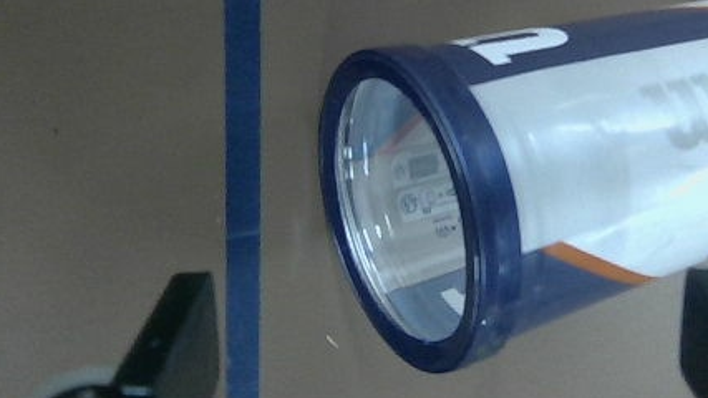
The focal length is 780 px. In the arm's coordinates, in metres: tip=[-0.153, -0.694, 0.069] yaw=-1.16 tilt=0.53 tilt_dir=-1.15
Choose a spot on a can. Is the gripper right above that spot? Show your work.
Can: at (519, 176)
Where the gripper would land: (319, 200)
Offset right in the image ≈ 0.015 m
Offset up in the image ≈ 0.023 m
Image right, in the arm's axes = (cos(yaw), sin(yaw)) = (cos(-1.16), sin(-1.16)) = (0.399, -0.917)
Image up, in the arm's axes = (-sin(yaw), cos(yaw)) = (0.917, 0.399)
Move = offset right × image right + offset up × image up = 0.015 × (0.399, -0.917) + 0.023 × (0.917, 0.399) = (0.027, -0.005) m
Target = tip + move = (-0.153, -0.694) + (0.027, -0.005) = (-0.126, -0.699) m
Distance to move = √(0.027² + (-0.005)²) = 0.027 m
Lined up (within 0.02 m)? 0.027 ≥ 0.02, so no
